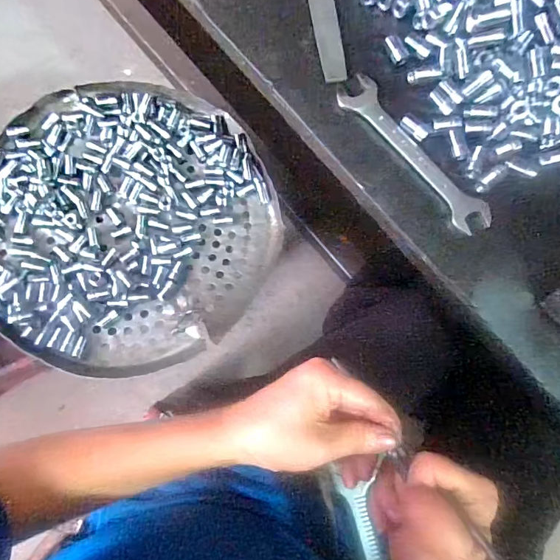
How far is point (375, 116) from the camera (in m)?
0.388
